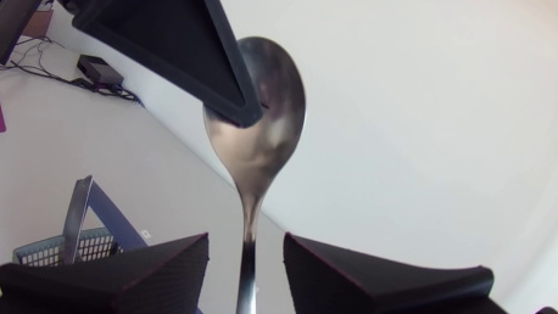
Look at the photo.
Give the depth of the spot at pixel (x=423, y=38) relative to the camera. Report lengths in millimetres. Around 600 mm
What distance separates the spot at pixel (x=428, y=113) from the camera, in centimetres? Around 62 cm
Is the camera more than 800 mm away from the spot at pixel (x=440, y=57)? No
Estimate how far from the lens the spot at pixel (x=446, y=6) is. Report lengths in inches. Around 22 in
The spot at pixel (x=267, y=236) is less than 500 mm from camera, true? No
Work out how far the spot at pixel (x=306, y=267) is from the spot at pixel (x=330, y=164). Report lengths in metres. Around 0.66 m
